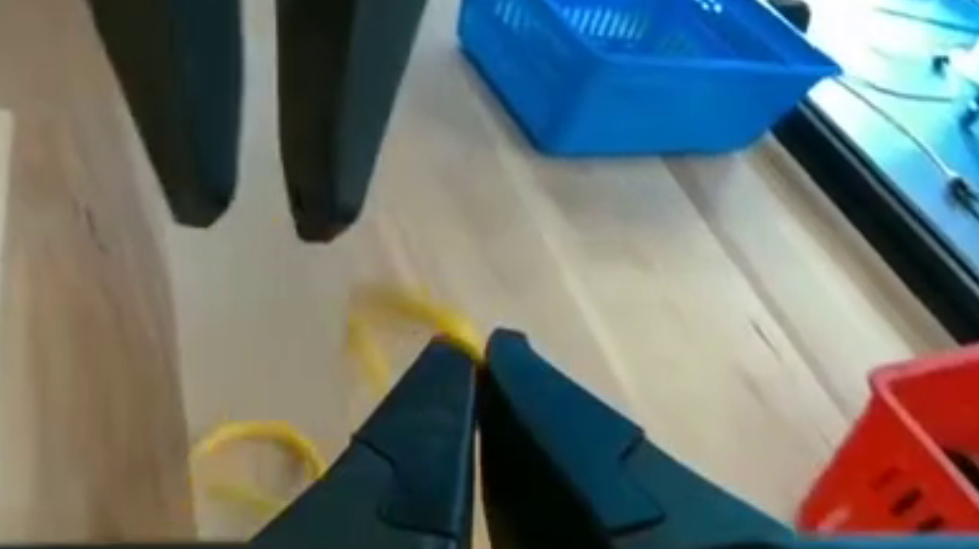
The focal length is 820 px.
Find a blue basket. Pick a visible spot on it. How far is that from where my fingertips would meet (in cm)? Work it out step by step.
Where the fingertips would meet: at (485, 368), depth ≈ 10.9 cm
Blue basket: at (638, 61), depth ≈ 30.7 cm
Ahead = object depth − fingertip depth = 30.7 − 10.9 = 19.8 cm
Right of the fingertips ≈ 7.7 cm
Down from the fingertips ≈ -8.1 cm
Total distance = √(ahead² + right² + down²) = √(19.8² + 7.7² + (-8.1)²) = 22.7 cm
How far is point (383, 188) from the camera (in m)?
0.29
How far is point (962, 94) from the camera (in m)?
3.37
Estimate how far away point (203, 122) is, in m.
0.09
